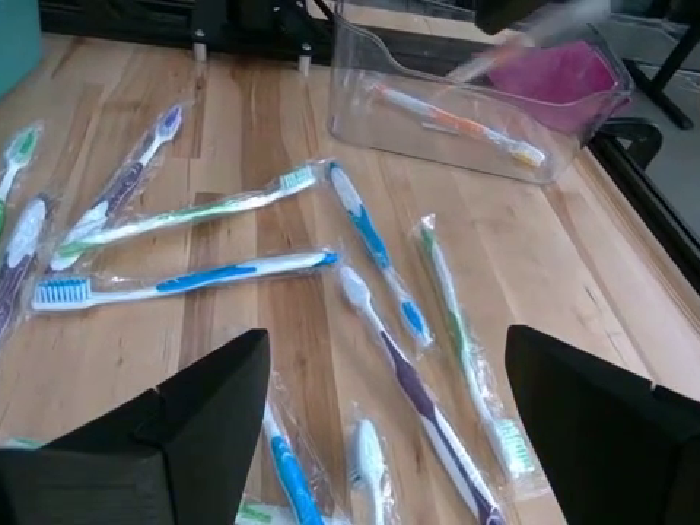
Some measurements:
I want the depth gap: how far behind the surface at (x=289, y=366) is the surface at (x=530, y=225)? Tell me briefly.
Looks like 0.133 metres.
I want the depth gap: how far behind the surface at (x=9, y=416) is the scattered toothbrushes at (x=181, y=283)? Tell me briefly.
Looks like 0.064 metres.
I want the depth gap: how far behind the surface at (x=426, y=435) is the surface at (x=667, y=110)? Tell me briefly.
Looks like 2.451 metres.
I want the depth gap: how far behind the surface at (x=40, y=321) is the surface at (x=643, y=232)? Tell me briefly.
Looks like 0.172 metres.
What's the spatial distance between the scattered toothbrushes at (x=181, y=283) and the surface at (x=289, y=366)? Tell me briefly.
Approximately 0.086 metres.
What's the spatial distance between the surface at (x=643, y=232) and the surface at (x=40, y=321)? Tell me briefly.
Roughly 0.485 metres in a straight line.
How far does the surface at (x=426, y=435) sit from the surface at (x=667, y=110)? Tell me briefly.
They're about 3.199 metres apart.
